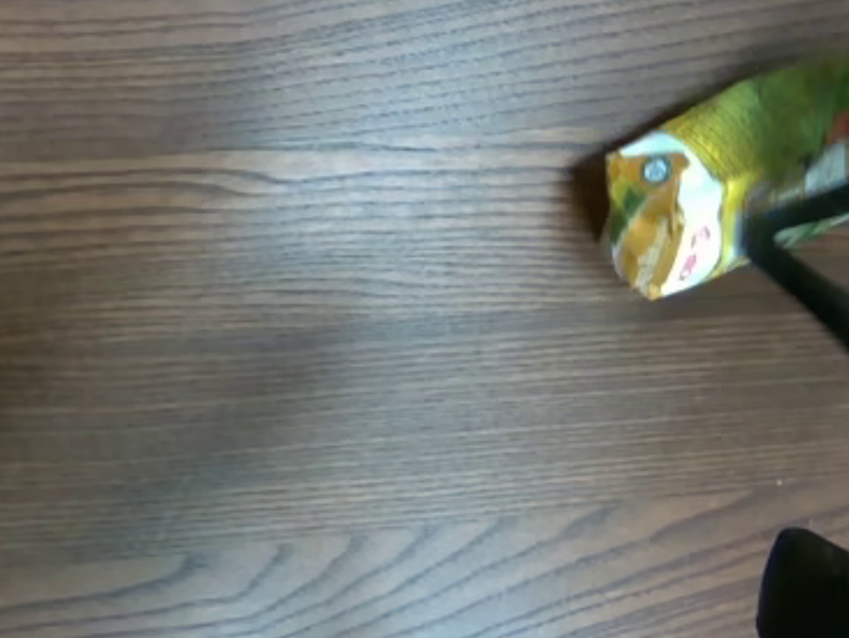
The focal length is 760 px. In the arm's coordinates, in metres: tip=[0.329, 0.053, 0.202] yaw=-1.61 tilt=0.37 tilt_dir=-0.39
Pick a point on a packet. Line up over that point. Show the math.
Packet: pixel (831, 117)
Going straight down, the gripper lands at: (284, 329)
Gap right in the image ≈ 0.200 m
Gap up in the image ≈ 0.083 m
Image right, in the arm's axes = (cos(yaw), sin(yaw)) = (cos(-1.61), sin(-1.61)) = (-0.039, -0.999)
Image up, in the arm's axes = (-sin(yaw), cos(yaw)) = (0.999, -0.039)
Move = gap right × image right + gap up × image up = 0.200 × (-0.039, -0.999) + 0.083 × (0.999, -0.039) = (0.075, -0.203) m
Goal = tip + move = (0.329, 0.053) + (0.075, -0.203) = (0.404, -0.150) m
Length of the move = √(0.075² + (-0.203)²) = 0.216 m
Lined up before moving (within 0.02 m)? 0.216 ≥ 0.02, so no
